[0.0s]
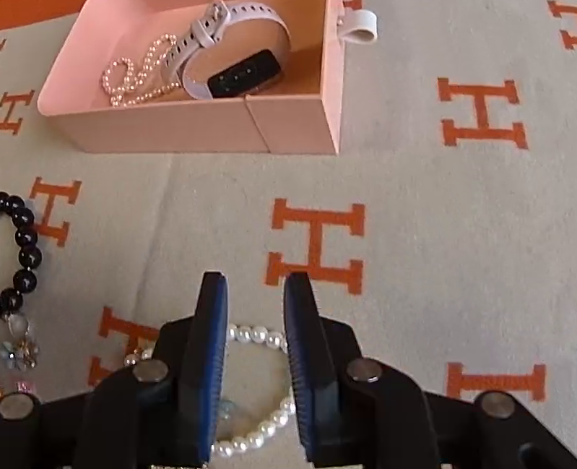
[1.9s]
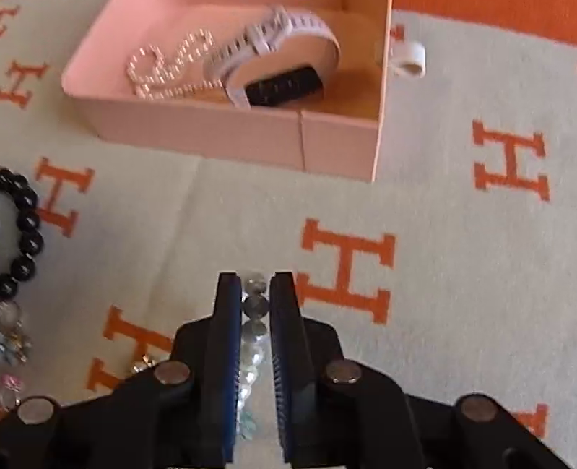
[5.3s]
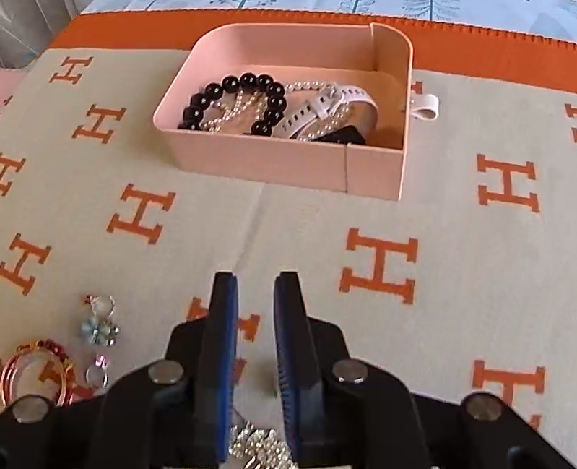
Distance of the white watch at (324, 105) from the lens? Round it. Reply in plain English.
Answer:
The white watch at (324, 105) has a depth from the camera of 11 inches.
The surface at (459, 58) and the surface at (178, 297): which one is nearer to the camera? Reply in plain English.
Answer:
Comparing the surface at (459, 58) with the surface at (178, 297), the nearer to the camera is the surface at (178, 297).
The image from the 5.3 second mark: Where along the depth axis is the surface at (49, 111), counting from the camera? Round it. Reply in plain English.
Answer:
Along the camera's viewing axis, the surface at (49, 111) is 16 inches out.
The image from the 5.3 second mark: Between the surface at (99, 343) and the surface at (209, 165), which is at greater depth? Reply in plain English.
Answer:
Between the surface at (99, 343) and the surface at (209, 165), the greater distance from the camera belongs to the surface at (209, 165).
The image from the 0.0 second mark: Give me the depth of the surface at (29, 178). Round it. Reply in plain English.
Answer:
Judging by eye, the surface at (29, 178) is 11 inches from the camera.
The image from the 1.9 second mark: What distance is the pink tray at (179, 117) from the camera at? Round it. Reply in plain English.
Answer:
Seen from the camera, the pink tray at (179, 117) lies at a depth of 8 inches.
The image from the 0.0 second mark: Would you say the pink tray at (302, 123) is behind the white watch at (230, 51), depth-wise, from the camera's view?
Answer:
No
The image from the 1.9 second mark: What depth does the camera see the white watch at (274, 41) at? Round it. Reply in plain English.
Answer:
The distance from the camera to the white watch at (274, 41) comes out to 8 inches.
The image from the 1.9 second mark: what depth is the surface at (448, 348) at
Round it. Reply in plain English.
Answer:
The depth at the surface at (448, 348) is 8 inches.
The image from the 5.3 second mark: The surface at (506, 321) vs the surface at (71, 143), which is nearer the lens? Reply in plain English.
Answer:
Of the surface at (506, 321) and the surface at (71, 143), the camera is closer to the surface at (506, 321).
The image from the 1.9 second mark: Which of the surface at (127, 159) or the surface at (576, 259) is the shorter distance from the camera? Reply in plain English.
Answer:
Between the surface at (127, 159) and the surface at (576, 259), the one more in the foreground is the surface at (576, 259).
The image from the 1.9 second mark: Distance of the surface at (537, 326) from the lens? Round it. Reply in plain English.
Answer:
The distance from the camera to the surface at (537, 326) comes out to 7 inches.
